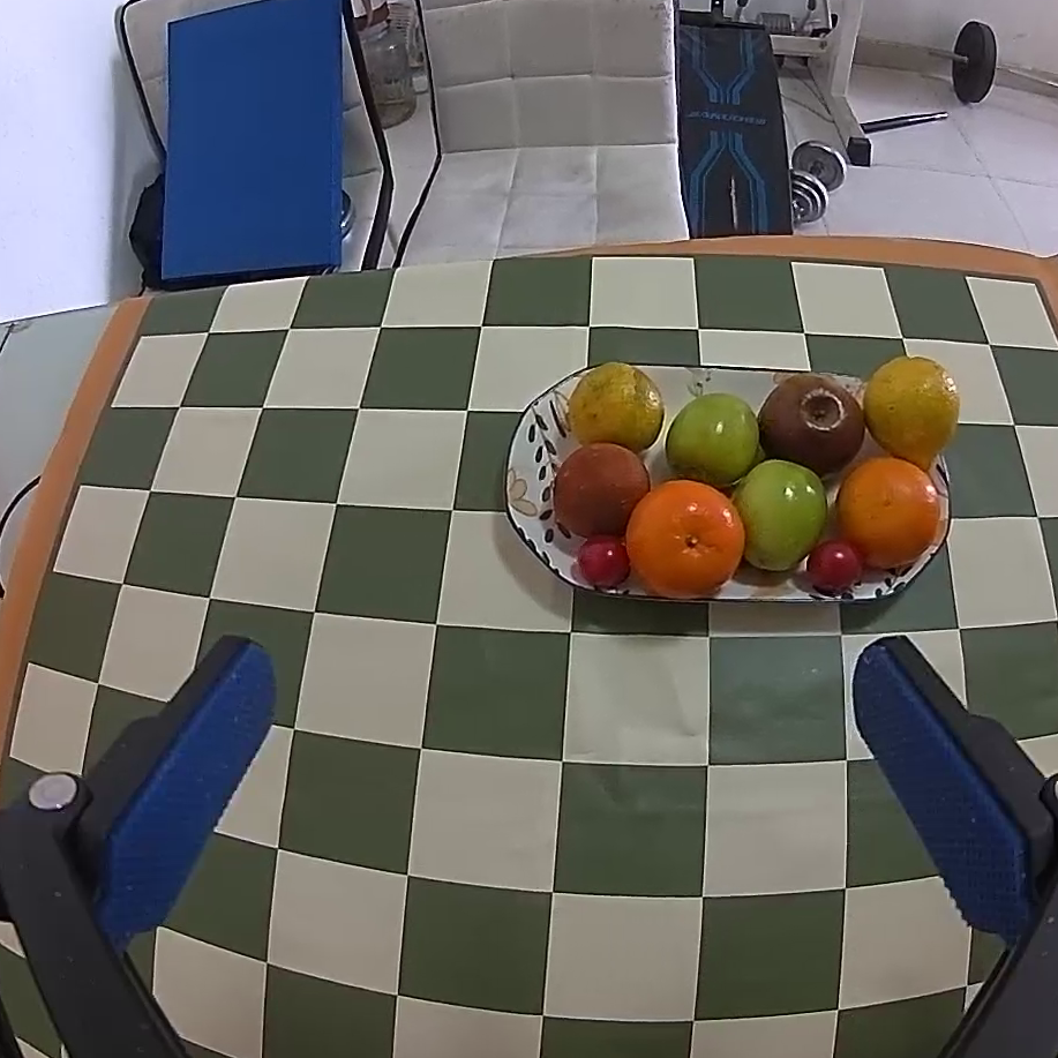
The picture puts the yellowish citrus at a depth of 41.3cm.
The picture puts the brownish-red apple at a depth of 39.8cm.
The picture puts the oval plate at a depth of 45.0cm.
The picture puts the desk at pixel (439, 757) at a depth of 37.1cm.
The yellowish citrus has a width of 5.9cm.
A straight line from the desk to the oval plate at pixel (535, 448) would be 20.0cm long.
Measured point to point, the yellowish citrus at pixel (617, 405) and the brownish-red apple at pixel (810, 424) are 11.5cm apart.
